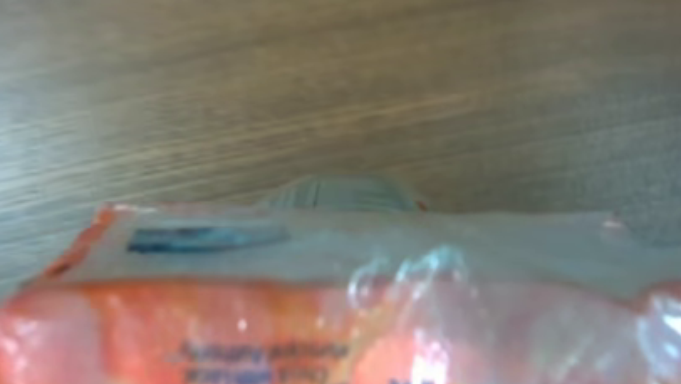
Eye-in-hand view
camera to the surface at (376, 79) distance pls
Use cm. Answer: 26.8 centimeters
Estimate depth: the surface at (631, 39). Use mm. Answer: 272 millimeters
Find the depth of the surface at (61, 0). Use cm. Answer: 26.2 centimeters
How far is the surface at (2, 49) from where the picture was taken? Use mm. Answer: 262 millimeters
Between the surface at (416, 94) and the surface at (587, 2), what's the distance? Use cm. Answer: 10.0 centimeters
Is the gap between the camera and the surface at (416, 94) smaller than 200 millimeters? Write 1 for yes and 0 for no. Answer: 0
